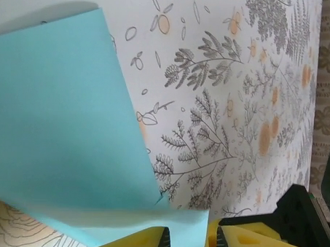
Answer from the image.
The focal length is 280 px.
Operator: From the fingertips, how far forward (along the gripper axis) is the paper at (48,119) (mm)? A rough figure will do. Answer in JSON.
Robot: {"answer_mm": 20}
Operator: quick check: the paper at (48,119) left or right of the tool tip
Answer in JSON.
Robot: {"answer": "left"}
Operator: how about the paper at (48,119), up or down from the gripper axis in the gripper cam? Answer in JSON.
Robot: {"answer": "up"}
